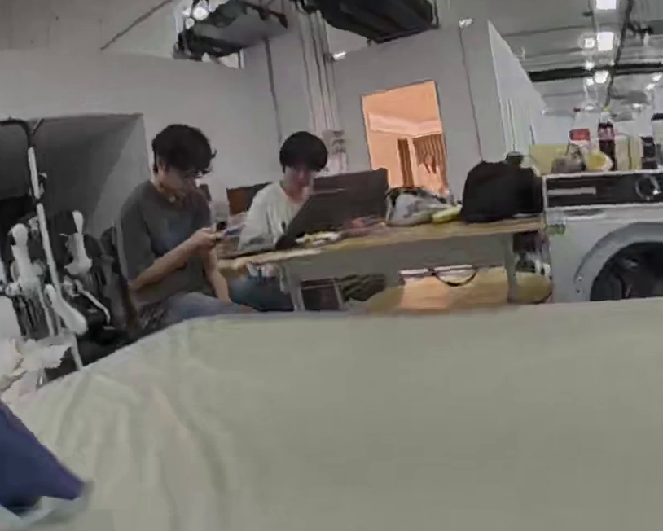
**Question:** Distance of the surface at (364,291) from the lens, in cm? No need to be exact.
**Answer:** About 200 centimetres

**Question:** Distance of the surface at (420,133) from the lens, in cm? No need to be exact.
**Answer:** About 642 centimetres

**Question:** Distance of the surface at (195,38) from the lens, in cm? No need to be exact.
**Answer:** About 557 centimetres

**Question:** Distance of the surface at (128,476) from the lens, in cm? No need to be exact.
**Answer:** About 51 centimetres

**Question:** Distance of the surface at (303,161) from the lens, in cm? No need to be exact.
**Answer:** About 206 centimetres

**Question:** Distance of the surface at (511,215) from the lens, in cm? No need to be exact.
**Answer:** About 123 centimetres

